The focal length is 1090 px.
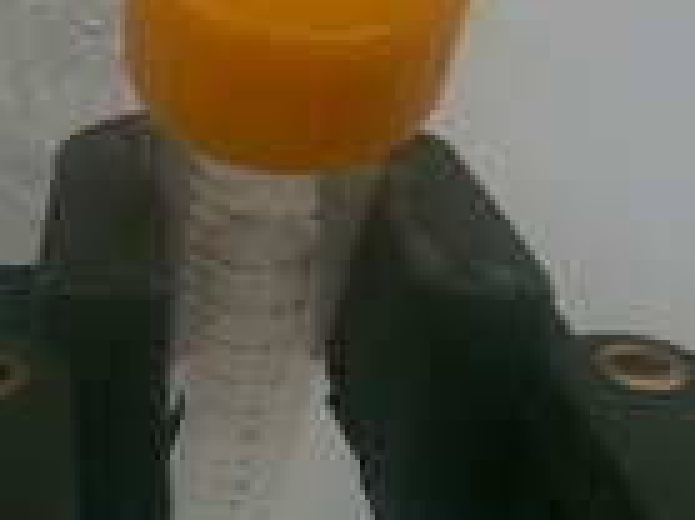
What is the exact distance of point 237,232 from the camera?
0.272ft

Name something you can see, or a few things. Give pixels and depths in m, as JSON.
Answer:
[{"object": "orange-capped centrifuge tube", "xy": [262, 222], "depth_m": 0.082}]

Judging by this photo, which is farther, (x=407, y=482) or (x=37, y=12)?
(x=37, y=12)

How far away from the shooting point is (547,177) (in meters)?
0.260

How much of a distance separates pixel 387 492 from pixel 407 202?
0.023 m

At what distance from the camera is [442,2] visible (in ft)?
0.225

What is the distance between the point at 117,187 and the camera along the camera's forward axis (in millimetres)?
86

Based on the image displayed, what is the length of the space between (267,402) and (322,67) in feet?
0.132

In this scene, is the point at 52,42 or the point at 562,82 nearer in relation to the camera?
the point at 52,42

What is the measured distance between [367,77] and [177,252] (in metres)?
0.025

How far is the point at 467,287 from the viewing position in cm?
7.9

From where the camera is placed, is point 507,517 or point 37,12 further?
point 37,12

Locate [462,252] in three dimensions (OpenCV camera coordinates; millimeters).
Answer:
(8, -1, 82)

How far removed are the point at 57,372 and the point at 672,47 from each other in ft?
0.819

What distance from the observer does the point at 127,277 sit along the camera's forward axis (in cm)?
7.7

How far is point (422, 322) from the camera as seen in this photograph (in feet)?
0.260

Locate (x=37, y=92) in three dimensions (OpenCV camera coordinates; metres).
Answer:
(-0.062, -0.034, 0.211)

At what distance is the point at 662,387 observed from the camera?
77 millimetres
